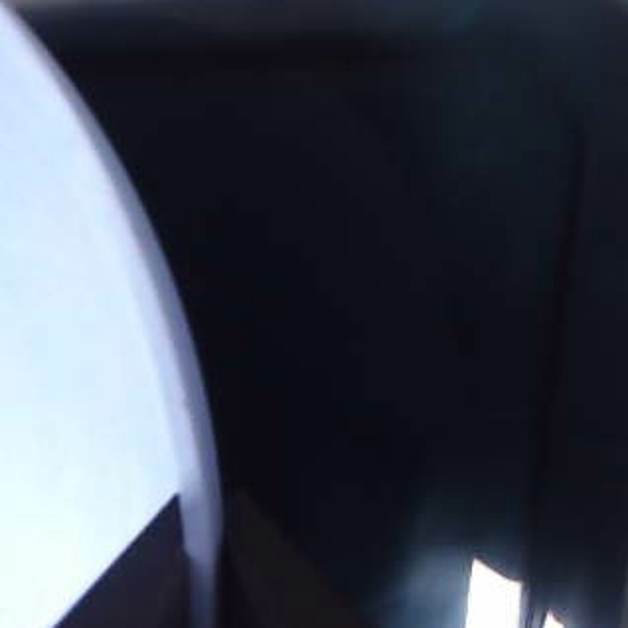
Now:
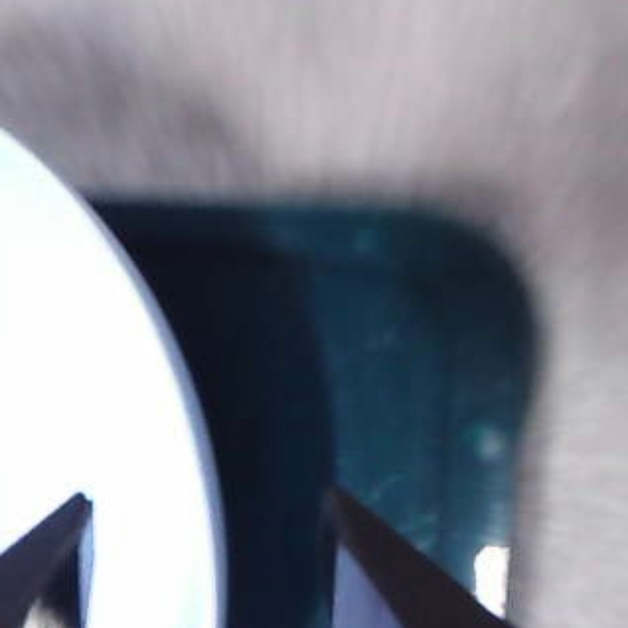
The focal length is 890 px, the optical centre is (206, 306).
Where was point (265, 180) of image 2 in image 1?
out of view
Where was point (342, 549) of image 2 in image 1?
on the gripper
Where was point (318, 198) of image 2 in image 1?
out of view
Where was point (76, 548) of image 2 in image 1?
on the gripper
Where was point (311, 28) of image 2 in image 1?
out of view
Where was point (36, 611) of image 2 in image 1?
on the gripper
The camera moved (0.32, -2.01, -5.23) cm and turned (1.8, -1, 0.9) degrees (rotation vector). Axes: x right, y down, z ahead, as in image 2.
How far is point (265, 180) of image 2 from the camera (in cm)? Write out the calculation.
In image 1: out of view, so can't triangulate
Depth by eye ≈ 18.9 cm
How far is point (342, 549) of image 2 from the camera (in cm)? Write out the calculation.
In image 1: it moves with the camera, so can't triangulate
Depth by eye ≈ 10.7 cm
